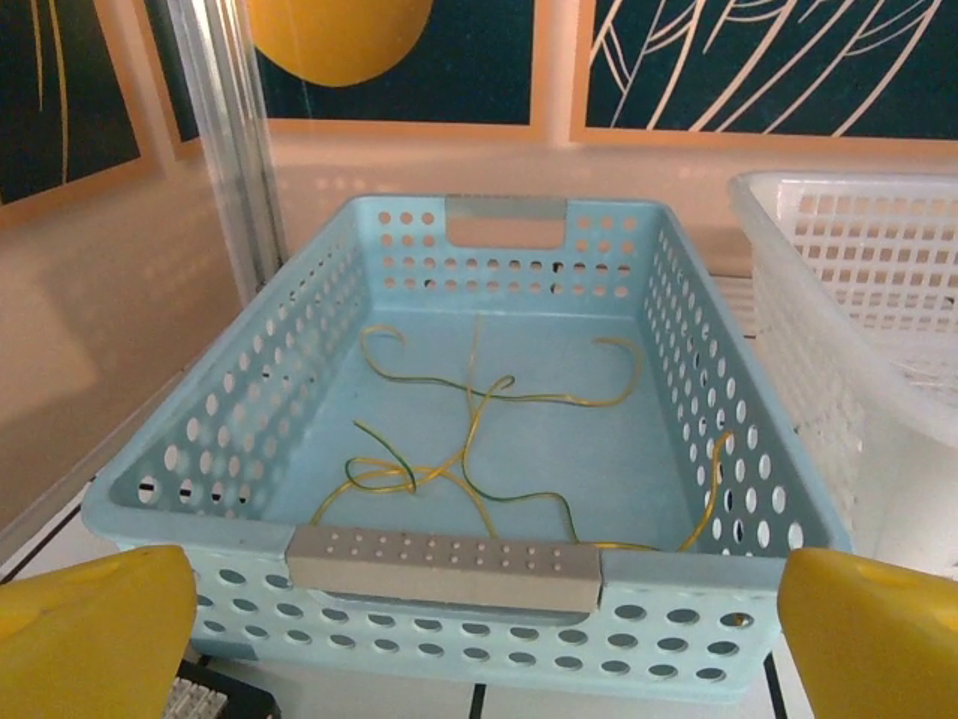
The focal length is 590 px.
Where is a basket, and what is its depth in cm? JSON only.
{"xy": [400, 584], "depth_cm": 15.3}
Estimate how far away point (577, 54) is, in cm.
41.9
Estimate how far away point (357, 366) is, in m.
0.364
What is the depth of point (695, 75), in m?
0.412
